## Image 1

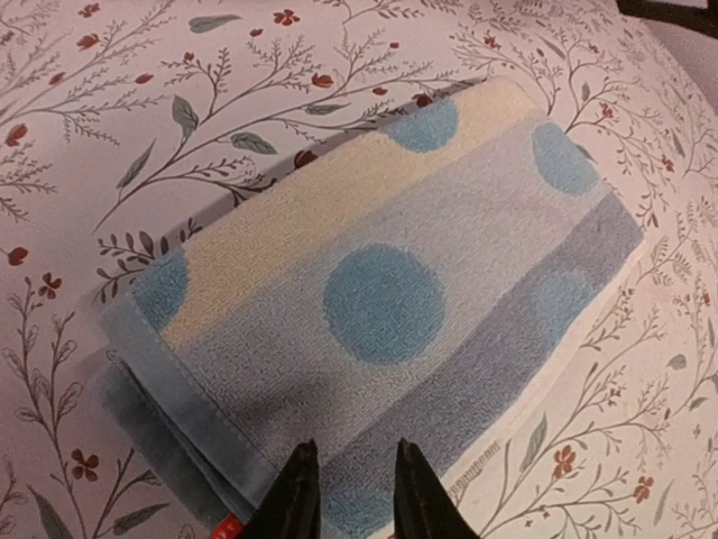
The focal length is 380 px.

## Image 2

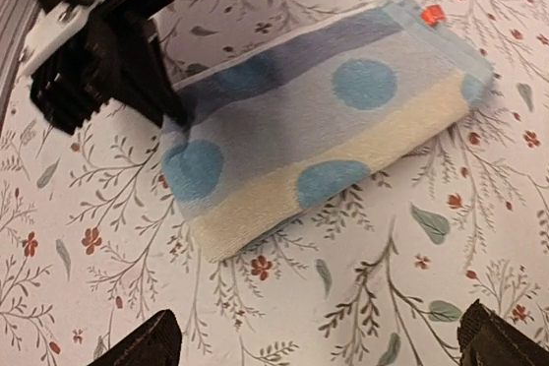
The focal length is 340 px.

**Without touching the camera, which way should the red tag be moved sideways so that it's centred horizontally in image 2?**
left

